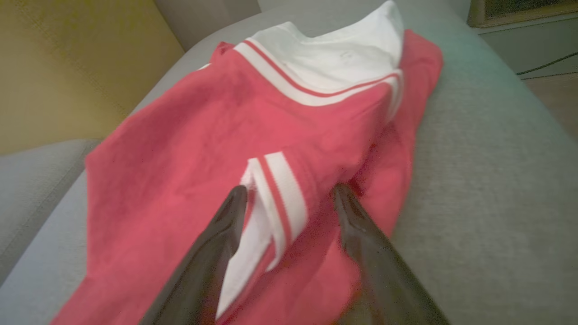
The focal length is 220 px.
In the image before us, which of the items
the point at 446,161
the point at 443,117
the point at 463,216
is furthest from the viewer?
the point at 443,117

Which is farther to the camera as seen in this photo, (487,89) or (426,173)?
(487,89)

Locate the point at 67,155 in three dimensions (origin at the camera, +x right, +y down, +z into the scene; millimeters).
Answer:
(-458, -36, 436)

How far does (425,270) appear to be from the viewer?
0.10 m

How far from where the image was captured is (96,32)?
406 mm

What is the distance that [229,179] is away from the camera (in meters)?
0.14

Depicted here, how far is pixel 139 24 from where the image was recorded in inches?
19.36

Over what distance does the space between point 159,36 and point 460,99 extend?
66.1 centimetres

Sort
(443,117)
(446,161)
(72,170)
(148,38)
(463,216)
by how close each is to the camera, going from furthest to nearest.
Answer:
(148,38) → (72,170) → (443,117) → (446,161) → (463,216)

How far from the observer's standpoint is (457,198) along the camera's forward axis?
4.74 inches

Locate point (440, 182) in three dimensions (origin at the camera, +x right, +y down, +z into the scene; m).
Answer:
(0.089, 0.006, 0.128)

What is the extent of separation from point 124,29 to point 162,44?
0.10 metres

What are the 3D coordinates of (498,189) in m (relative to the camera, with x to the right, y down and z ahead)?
(0.119, 0.010, 0.121)

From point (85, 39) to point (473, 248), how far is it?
619 millimetres

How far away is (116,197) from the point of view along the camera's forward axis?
140mm

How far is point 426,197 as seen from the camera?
0.12m

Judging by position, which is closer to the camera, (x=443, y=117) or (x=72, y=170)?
(x=443, y=117)

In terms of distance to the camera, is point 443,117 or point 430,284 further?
point 443,117

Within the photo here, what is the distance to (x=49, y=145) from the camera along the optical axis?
1.617 feet

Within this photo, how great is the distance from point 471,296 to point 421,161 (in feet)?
0.25

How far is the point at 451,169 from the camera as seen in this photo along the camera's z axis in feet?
0.44

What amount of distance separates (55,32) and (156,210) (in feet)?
1.51

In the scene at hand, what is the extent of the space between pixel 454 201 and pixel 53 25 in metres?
0.60
